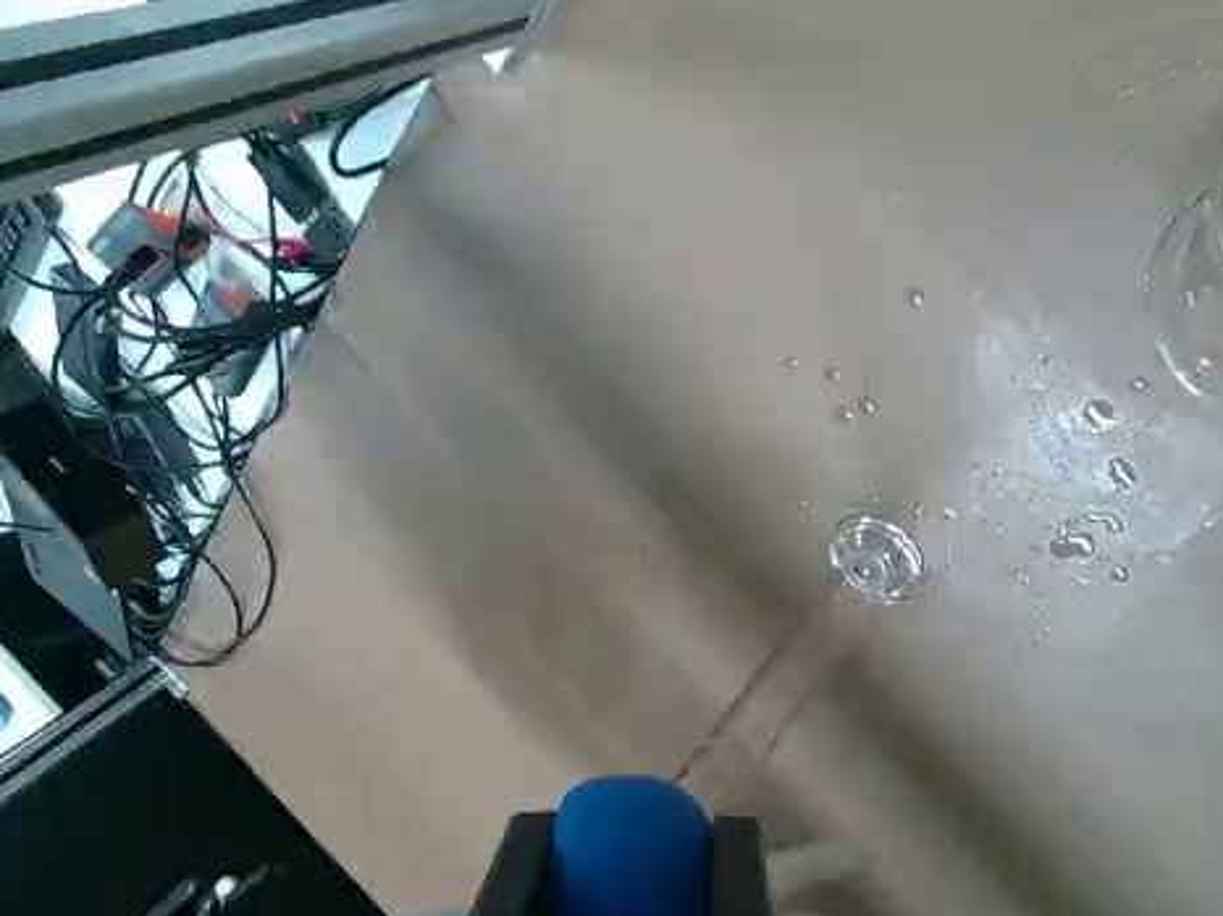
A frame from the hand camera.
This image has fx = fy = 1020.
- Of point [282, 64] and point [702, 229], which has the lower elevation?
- Point [702, 229]
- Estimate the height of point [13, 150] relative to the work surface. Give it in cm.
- 28.4 cm
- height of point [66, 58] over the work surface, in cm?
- 25.2 cm
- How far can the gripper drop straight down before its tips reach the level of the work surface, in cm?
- 38.3 cm
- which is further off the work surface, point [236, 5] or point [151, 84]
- Point [151, 84]
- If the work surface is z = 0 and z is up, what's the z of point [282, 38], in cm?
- 16.8 cm
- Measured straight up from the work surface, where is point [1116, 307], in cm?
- 0.0 cm
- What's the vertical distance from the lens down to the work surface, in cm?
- 45.8 cm
